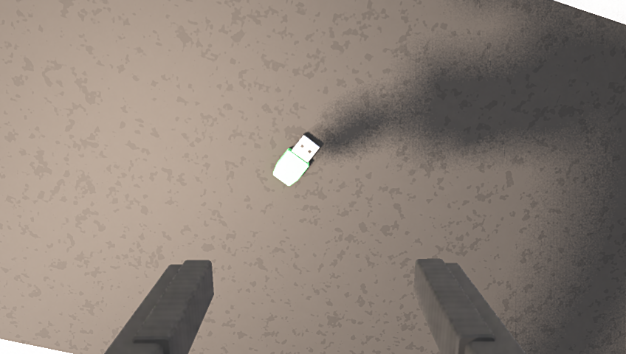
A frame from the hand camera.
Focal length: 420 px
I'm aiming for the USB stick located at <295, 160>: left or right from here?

left

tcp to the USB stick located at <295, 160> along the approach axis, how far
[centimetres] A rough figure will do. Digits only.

12

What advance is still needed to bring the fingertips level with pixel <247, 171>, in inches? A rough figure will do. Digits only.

5

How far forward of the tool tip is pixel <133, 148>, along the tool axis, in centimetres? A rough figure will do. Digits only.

12

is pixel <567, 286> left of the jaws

no

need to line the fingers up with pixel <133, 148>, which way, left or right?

left

